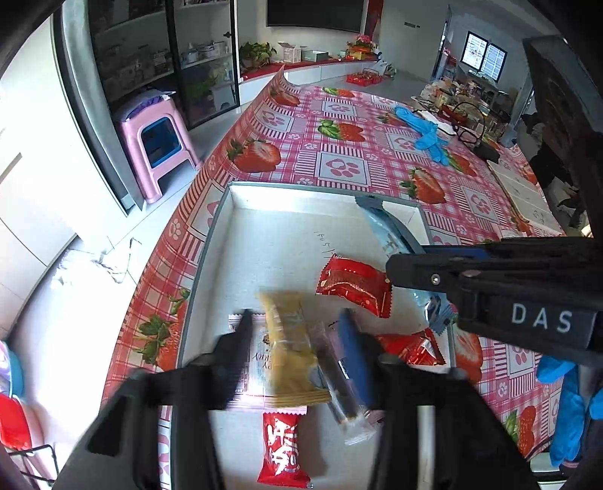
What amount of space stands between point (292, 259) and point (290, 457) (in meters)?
0.167

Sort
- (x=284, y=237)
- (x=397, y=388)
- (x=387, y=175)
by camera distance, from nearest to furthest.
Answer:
(x=397, y=388) < (x=284, y=237) < (x=387, y=175)

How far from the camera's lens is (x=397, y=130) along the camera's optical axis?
389 mm

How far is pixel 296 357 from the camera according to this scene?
0.138 meters

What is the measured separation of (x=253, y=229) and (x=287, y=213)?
0.134 ft

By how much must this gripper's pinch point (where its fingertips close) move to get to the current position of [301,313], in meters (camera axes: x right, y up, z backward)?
(0.004, -0.005, -0.031)

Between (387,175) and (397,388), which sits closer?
(397,388)

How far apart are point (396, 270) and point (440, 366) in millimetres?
104

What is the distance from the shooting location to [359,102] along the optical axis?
46.3 centimetres

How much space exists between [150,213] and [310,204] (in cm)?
104.4

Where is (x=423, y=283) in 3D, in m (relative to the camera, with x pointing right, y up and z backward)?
(0.062, -0.012, -0.100)

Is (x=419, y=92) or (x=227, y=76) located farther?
(x=419, y=92)

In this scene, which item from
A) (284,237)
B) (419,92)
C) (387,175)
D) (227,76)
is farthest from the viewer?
(419,92)

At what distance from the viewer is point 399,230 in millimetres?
127

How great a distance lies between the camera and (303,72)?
5.538 ft

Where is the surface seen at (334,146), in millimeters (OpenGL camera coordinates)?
(60, 175, -332)

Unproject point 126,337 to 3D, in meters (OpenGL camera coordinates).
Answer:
(-0.121, -0.057, -0.125)

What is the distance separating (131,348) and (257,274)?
12.7 cm

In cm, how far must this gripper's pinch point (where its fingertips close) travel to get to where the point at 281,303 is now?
4.1

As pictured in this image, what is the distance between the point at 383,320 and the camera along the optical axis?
188 millimetres

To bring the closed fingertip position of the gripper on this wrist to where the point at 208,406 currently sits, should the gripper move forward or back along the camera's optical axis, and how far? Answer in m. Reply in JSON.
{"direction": "back", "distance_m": 0.073}

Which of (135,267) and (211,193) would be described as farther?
(135,267)

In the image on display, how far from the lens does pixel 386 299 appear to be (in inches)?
7.06

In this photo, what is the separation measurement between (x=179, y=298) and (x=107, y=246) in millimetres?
1056

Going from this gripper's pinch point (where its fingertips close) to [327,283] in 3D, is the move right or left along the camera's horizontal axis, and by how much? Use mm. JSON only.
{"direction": "right", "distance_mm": 26}

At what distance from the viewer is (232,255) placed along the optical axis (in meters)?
0.214

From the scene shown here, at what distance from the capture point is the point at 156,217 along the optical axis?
3.139 feet
